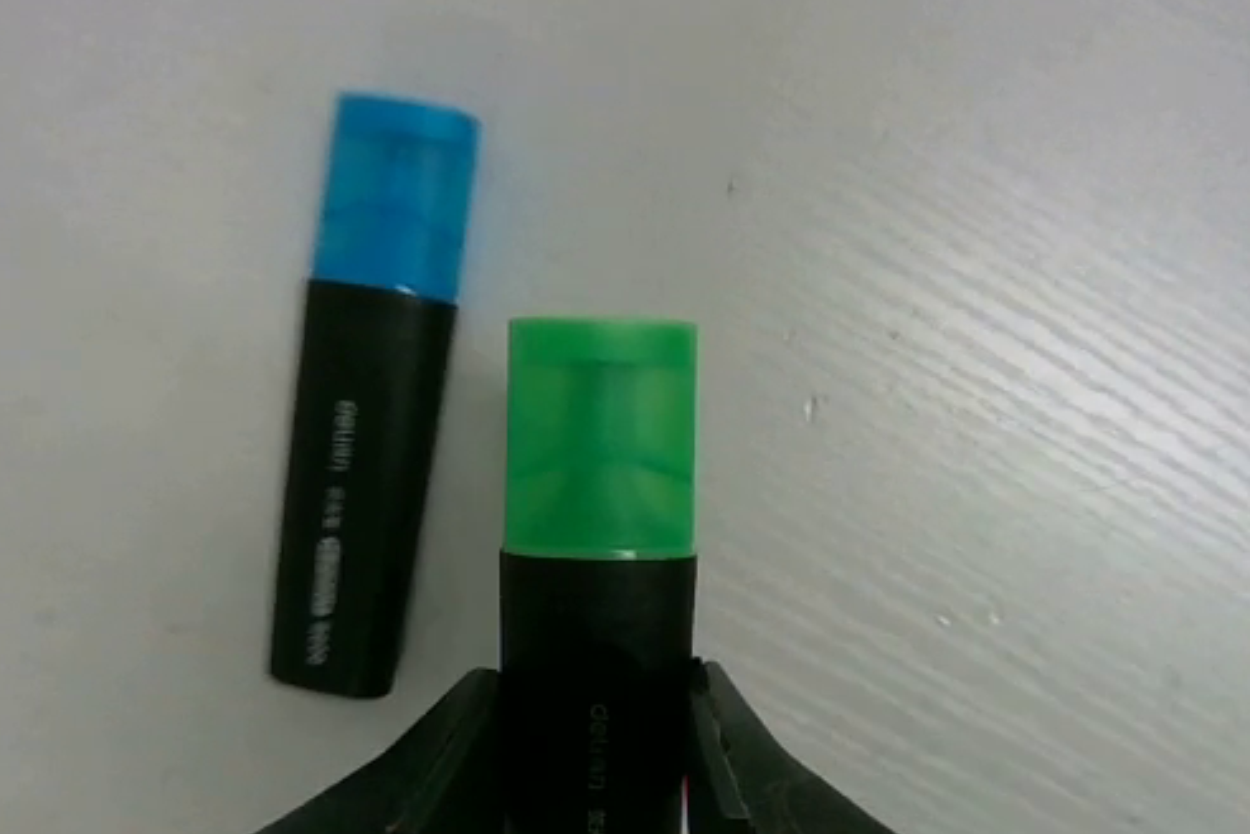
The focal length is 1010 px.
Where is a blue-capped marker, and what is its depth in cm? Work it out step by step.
Pixel: (384, 287)
Endpoints: (318, 691), (413, 102)
Apparent span = sqrt((413 - 318)**2 + (691 - 102)**2) = 597 px
True span ~ 10.0 cm
Depth = focal length * true span / apparent span = 1010 * 10.0 / 597 = 16.9 cm
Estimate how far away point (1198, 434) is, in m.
0.173
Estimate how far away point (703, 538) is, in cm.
18.0
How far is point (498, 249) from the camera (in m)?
0.178
